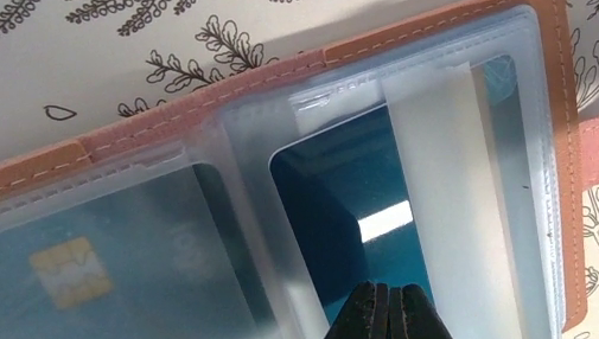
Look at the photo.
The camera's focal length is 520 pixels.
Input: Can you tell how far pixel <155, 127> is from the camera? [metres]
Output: 0.088 m.
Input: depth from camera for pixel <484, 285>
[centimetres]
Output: 11.7 cm.
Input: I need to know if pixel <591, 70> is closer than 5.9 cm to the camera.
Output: No.
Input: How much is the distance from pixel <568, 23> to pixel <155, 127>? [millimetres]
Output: 95 mm.
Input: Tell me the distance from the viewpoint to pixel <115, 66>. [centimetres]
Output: 8.8 cm.
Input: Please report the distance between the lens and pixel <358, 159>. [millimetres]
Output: 96 mm.
